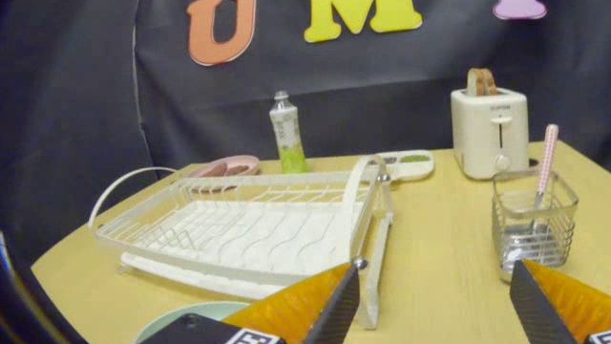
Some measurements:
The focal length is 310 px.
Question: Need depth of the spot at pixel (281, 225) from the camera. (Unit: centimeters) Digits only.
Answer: 46.0

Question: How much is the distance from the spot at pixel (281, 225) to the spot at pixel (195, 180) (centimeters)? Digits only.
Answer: 22.6

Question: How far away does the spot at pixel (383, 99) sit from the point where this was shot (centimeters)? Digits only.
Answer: 81.7

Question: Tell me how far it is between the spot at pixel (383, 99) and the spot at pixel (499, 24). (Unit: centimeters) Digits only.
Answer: 41.8

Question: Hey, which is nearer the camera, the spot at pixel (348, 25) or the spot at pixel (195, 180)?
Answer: spot at pixel (195, 180)

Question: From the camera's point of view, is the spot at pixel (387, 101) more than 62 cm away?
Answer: Yes

